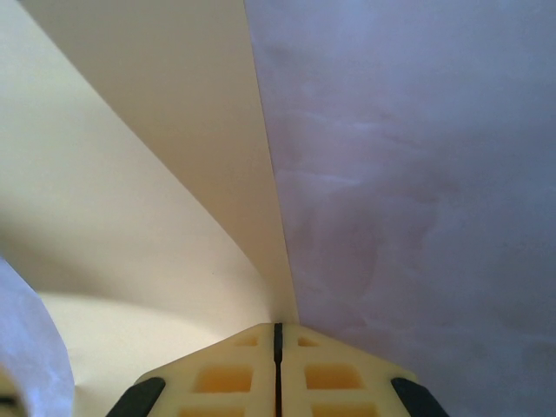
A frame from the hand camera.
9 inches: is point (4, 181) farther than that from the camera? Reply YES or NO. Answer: NO
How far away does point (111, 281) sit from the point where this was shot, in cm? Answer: 11.4 centimetres
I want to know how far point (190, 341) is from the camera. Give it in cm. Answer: 10.6 centimetres
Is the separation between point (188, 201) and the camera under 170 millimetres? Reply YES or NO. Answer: YES
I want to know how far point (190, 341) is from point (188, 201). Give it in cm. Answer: 4.5 centimetres
